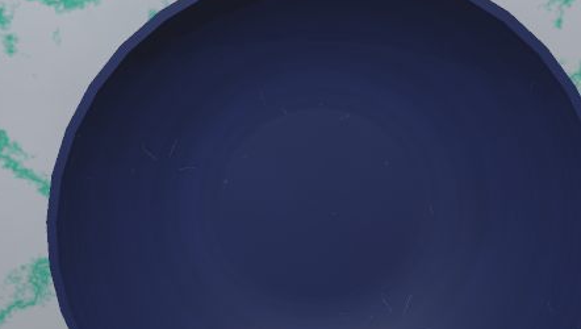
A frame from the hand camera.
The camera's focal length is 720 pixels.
depth reading for the surface at (527, 125) (cm)	23.5
the bowl at (327, 217) depth estimate (cm)	26.4
estimated depth of the surface at (454, 270) (cm)	26.5
the surface at (442, 73) z distance from camera (cm)	24.0
the surface at (226, 321) distance to camera (cm)	26.7
depth of the surface at (141, 277) (cm)	25.1
